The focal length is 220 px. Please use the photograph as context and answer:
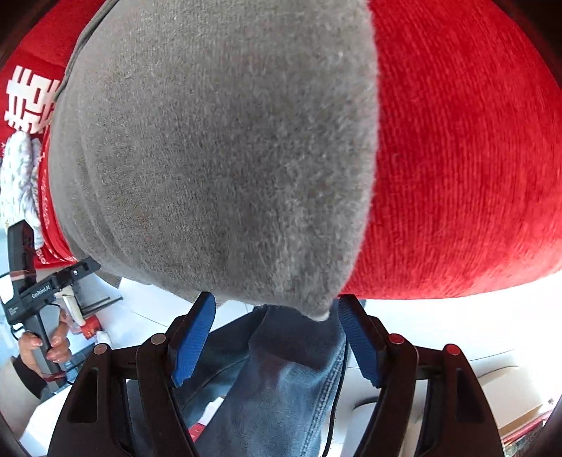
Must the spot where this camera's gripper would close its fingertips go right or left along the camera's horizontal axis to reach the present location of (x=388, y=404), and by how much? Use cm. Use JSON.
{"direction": "right", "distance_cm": 3.1}

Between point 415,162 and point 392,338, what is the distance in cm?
6.7

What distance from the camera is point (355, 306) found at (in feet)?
0.32

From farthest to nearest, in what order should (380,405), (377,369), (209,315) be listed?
(209,315) → (377,369) → (380,405)

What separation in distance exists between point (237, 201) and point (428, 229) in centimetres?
7.6

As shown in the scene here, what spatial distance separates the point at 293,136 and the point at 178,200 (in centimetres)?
5.8

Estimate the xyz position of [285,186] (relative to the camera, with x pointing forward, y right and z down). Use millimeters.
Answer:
(72, 3, -18)

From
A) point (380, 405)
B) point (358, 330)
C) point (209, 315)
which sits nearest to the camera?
point (380, 405)

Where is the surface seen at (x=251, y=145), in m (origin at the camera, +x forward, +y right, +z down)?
(0.066, -0.008, -0.031)

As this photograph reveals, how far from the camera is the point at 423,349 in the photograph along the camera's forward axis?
0.07m

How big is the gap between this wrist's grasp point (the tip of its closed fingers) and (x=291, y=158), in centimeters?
8.9

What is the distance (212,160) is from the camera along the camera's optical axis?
0.239 ft

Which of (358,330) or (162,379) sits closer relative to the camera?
(162,379)

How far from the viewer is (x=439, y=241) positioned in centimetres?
7.1

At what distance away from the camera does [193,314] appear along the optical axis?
9.6 centimetres

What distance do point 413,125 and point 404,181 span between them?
0.066 ft

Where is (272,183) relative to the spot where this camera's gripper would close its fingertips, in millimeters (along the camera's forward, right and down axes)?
(-57, -2, -55)

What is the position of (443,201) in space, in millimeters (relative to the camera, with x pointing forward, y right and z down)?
(61, 62, -14)

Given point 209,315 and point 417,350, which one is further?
point 209,315

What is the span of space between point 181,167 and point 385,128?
0.253ft

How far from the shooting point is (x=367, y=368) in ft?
0.24

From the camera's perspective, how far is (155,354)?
62 millimetres

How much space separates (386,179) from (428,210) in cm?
2.1

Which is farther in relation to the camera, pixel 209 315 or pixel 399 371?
pixel 209 315

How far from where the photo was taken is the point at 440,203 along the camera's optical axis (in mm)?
62

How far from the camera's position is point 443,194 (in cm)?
6.0
